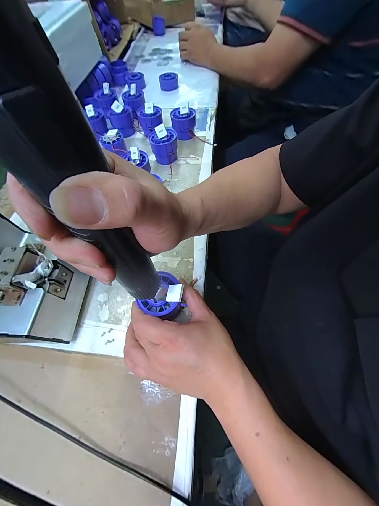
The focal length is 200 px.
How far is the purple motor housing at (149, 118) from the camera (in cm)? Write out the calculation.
Opposite edges: (140, 126), (159, 107)
Physical size ≈ 6.3 cm
Size in pixels = √((159 − 140)² + (126 − 107)²) = 27 px
Distance = focal length × physical size / size in pixels = 200 × 6.3 / 27 = 46.7 cm
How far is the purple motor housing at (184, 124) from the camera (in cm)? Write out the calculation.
Opposite edges: (180, 107), (180, 140)
Physical size ≈ 7.5 cm
Size in pixels = 140 − 107 = 33 px
Distance = focal length × physical size / size in pixels = 200 × 7.5 / 33 = 45.5 cm
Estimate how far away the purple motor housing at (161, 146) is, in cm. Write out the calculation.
Opposite edges: (166, 127), (166, 165)
Physical size ≈ 7.8 cm
Size in pixels = 165 − 127 = 38 px
Distance = focal length × physical size / size in pixels = 200 × 7.8 / 38 = 41.1 cm
